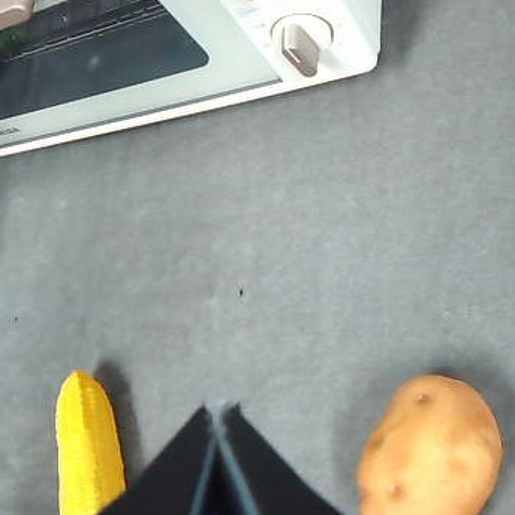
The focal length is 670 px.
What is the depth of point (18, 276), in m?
0.586
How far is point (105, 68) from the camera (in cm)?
46.8
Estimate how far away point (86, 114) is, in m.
0.526
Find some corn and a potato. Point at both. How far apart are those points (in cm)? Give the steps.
Corn: at (89, 449), depth ≈ 45.4 cm
Potato: at (428, 466), depth ≈ 32.6 cm
Difference across the image ≈ 19.0 cm
Depth difference = 45.4 - 32.6 = 12.8 cm
Total distance = √(difference across the image² + depth difference²) = √(19.0² + 12.8²) = 22.9 cm
